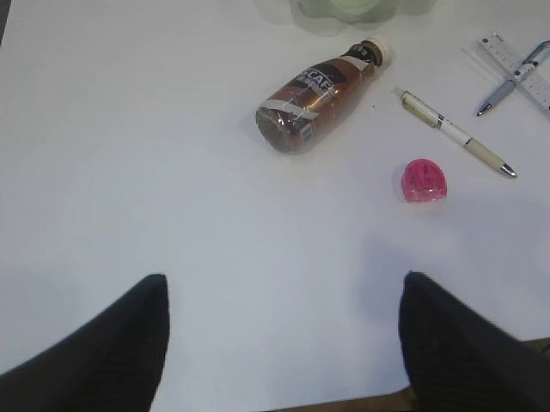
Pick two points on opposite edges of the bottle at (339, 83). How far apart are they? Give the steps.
Real size: about 16.3 cm
Edges: (266, 140), (386, 48)
Apparent size = sqrt((386 - 266)^2 + (140 - 48)^2) = 151 px
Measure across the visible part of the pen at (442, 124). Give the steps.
Real size: about 14.5 cm
Edges: (398, 93), (516, 178)
Apparent size = sqrt((516 - 398)^2 + (178 - 93)^2) = 145 px
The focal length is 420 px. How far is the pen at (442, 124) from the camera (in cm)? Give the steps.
Depth = focal length * real size / apparent size = 420 * 14.5 / 145 = 42.0 cm
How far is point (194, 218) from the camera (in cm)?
41.9
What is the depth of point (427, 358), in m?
0.101
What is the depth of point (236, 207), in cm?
42.0
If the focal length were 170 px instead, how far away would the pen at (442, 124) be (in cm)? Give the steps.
Depth = focal length * real size / apparent size = 170 * 14.5 / 145 = 17.0 cm
